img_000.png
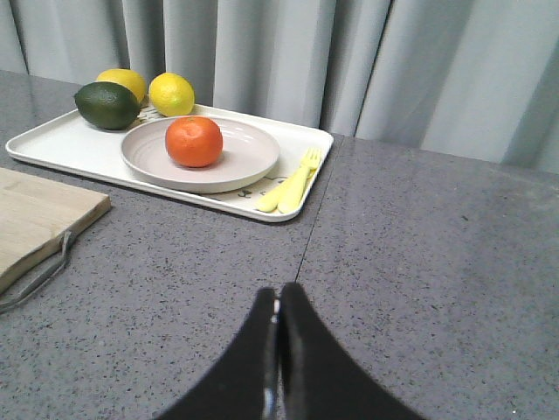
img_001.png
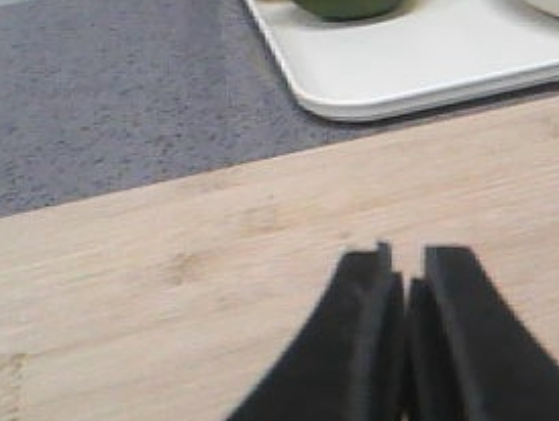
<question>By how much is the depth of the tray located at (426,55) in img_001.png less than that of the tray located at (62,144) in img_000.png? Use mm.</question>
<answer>87 millimeters.</answer>
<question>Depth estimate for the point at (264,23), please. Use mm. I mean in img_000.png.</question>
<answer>Roughly 638 millimeters.</answer>
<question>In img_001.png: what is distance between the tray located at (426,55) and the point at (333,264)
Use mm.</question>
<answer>Roughly 200 millimeters.</answer>
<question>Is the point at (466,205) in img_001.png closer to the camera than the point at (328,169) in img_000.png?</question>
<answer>Yes.</answer>
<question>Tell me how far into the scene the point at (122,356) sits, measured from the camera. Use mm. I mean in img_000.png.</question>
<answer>Roughly 299 millimeters.</answer>
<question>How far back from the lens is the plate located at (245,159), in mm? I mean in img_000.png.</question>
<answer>Roughly 579 millimeters.</answer>
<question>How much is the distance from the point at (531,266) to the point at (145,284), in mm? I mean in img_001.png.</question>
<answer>Roughly 123 millimeters.</answer>
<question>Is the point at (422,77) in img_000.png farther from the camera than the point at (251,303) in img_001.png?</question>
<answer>Yes.</answer>
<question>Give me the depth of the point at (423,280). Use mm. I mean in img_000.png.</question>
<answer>Roughly 394 millimeters.</answer>
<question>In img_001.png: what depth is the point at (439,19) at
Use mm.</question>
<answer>Roughly 539 millimeters.</answer>
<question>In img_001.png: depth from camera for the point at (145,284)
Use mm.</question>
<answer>Roughly 335 millimeters.</answer>
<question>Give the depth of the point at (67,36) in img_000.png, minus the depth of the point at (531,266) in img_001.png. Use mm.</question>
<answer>419 millimeters.</answer>
